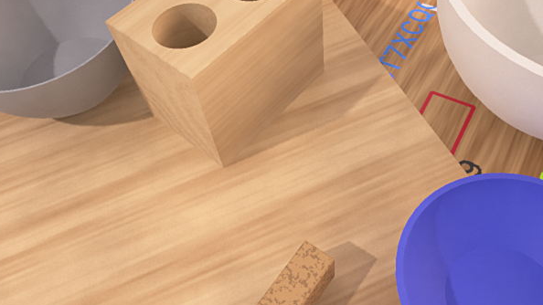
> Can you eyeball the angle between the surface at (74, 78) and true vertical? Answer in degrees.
5
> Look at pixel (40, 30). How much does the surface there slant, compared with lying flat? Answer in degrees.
54
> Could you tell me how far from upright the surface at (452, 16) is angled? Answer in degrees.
2
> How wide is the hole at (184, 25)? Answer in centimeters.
3
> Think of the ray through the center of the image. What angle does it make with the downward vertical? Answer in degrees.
34
